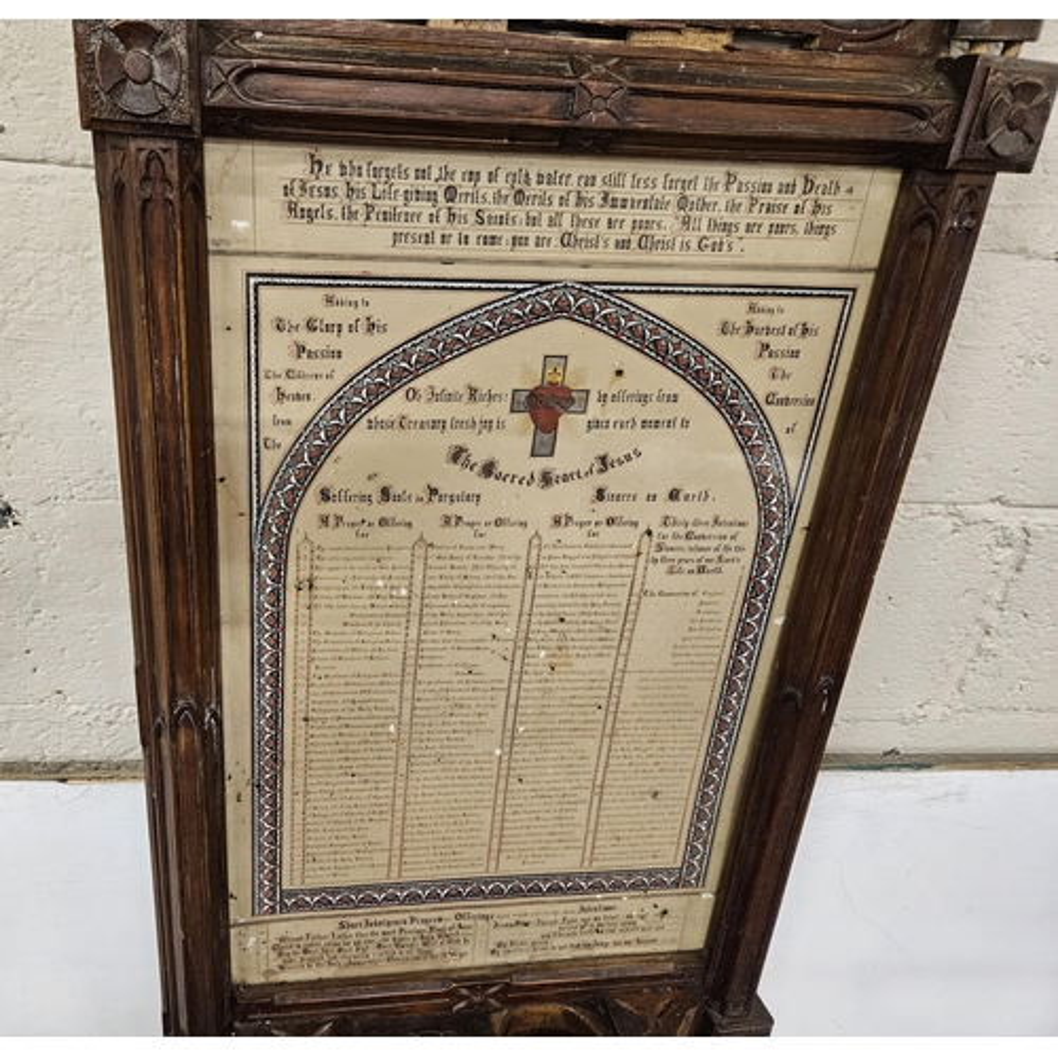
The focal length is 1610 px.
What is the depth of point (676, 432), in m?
1.20
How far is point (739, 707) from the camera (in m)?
1.33
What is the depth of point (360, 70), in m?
1.02
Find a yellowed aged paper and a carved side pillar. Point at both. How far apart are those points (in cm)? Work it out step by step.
Yellowed aged paper: at (506, 532), depth ≈ 121.8 cm
Carved side pillar: at (170, 479), depth ≈ 111.9 cm
Offset across the image ≈ 23.5 cm
Depth offset = 121.8 - 111.9 = 9.9 cm
Total distance = sqrt(offset across the image^2 + depth offset^2) = sqrt(23.5^2 + 9.9^2) = 25.5 cm
